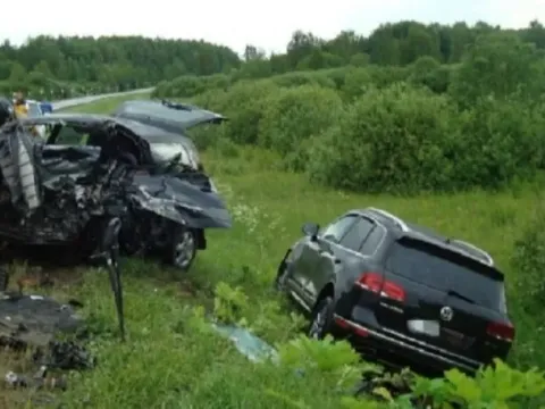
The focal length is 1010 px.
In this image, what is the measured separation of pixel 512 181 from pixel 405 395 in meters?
21.9

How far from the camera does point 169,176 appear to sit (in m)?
11.6

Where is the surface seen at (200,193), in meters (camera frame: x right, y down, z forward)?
(-0.83, -0.12, 11.54)

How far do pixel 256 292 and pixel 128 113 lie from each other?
3701 mm

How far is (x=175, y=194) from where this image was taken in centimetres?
1123

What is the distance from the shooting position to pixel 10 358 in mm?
7400

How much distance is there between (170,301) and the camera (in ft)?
32.8

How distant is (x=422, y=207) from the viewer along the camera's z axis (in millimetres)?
24476

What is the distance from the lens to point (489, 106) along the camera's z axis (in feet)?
93.7

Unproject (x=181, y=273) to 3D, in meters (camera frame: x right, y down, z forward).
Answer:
(-1.10, 0.83, 12.11)

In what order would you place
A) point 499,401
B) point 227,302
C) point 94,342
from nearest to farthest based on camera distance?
point 499,401 → point 94,342 → point 227,302

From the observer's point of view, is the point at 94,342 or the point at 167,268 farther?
the point at 167,268

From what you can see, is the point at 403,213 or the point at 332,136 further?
the point at 332,136

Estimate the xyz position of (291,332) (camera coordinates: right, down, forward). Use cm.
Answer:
(18, 122, 964)

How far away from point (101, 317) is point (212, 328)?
984mm

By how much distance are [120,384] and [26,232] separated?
471cm

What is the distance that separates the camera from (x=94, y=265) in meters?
11.3

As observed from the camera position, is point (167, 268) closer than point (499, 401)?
No

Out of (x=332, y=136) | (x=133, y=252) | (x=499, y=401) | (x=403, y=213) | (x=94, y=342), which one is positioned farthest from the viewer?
(x=332, y=136)

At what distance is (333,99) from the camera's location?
43.8 m

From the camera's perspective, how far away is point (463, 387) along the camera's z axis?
236 inches

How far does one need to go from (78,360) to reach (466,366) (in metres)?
4.67

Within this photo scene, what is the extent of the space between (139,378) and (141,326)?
74.4 inches
